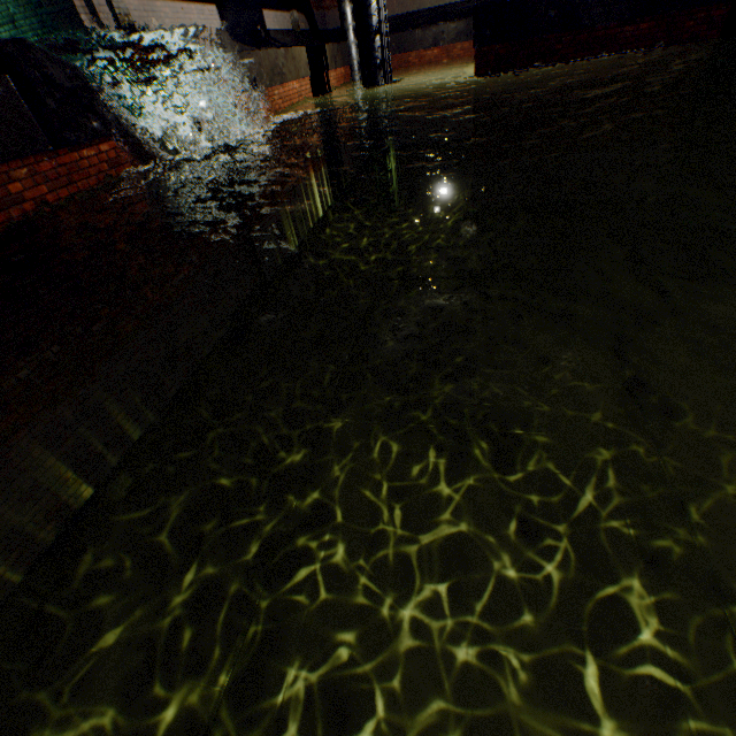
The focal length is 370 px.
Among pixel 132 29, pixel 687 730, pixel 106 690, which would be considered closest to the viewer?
pixel 687 730

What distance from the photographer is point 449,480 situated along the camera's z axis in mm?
5465

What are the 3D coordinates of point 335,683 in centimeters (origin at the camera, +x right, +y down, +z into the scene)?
(-35, 335, 391)

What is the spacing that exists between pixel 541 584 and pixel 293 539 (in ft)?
10.2

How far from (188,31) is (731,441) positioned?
45.5 feet

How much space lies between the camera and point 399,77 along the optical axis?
17.0m

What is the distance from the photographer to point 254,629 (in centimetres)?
425

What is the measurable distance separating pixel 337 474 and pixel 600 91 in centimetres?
1024

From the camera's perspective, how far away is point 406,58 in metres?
16.5

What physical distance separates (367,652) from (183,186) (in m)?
7.59

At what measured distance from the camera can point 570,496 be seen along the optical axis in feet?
16.5

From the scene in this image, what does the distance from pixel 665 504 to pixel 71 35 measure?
12618 millimetres

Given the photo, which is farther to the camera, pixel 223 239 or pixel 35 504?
pixel 223 239

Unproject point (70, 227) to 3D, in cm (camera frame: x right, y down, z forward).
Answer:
(-366, -174, 454)

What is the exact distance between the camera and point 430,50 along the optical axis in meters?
16.1

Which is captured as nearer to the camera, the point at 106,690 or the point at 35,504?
the point at 106,690

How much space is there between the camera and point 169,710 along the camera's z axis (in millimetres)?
3713

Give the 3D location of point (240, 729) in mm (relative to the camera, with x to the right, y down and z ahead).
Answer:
(-1251, 3561, 3623)

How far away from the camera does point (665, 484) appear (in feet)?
15.8

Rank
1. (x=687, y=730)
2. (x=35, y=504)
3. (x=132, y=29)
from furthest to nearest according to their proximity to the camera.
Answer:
(x=132, y=29) > (x=35, y=504) > (x=687, y=730)

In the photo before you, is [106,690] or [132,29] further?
[132,29]

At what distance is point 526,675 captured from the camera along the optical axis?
3748mm

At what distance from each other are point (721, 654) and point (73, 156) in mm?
8879
